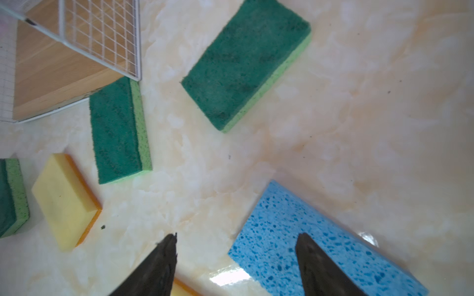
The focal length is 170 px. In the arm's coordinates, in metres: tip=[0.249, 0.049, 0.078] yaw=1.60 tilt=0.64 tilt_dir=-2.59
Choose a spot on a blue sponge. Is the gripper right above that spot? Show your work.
Blue sponge: pixel (282, 217)
Going straight down, the gripper lands at: (256, 213)
Error right in the image ≈ 0.022 m
Error up in the image ≈ -0.001 m
Image right, in the arm's axes = (cos(yaw), sin(yaw)) = (cos(1.60), sin(1.60)) = (-0.029, 1.000)
Image up, in the arm's axes = (-sin(yaw), cos(yaw)) = (-1.000, -0.029)
Move = error right × image right + error up × image up = 0.022 × (-0.029, 1.000) + (-0.001) × (-1.000, -0.029) = (0.000, 0.022) m
Target = tip + move = (0.249, 0.049) + (0.000, 0.022) = (0.249, 0.071) m
Distance to move = √(0.000² + 0.022²) = 0.022 m
Lined up (within 0.02 m)? 0.022 ≥ 0.02, so no
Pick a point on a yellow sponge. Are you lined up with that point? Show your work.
Yellow sponge: pixel (71, 208)
Going straight down, the gripper lands at: (256, 213)
Error right in the image ≈ -0.247 m
Error up in the image ≈ -0.013 m (as if seen from straight overhead; perspective puts the point's pixel above the landing spot)
Image right, in the arm's axes = (cos(yaw), sin(yaw)) = (cos(1.60), sin(1.60)) = (-0.029, 1.000)
Image up, in the arm's axes = (-sin(yaw), cos(yaw)) = (-1.000, -0.029)
Move = error right × image right + error up × image up = -0.247 × (-0.029, 1.000) + (-0.013) × (-1.000, -0.029) = (0.020, -0.247) m
Target = tip + move = (0.249, 0.049) + (0.020, -0.247) = (0.269, -0.198) m
Distance to move = √(0.020² + (-0.247)²) = 0.248 m
Lined up (within 0.02 m)? 0.248 ≥ 0.02, so no
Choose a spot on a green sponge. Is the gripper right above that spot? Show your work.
Green sponge: pixel (264, 38)
Going straight down, the gripper lands at: (256, 213)
Error right in the image ≈ 0.011 m
Error up in the image ≈ 0.146 m
Image right, in the arm's axes = (cos(yaw), sin(yaw)) = (cos(1.60), sin(1.60)) = (-0.029, 1.000)
Image up, in the arm's axes = (-sin(yaw), cos(yaw)) = (-1.000, -0.029)
Move = error right × image right + error up × image up = 0.011 × (-0.029, 1.000) + 0.146 × (-1.000, -0.029) = (-0.146, 0.007) m
Target = tip + move = (0.249, 0.049) + (-0.146, 0.007) = (0.103, 0.056) m
Distance to move = √((-0.146)² + 0.007²) = 0.146 m
Lined up (within 0.02 m)? 0.146 ≥ 0.02, so no
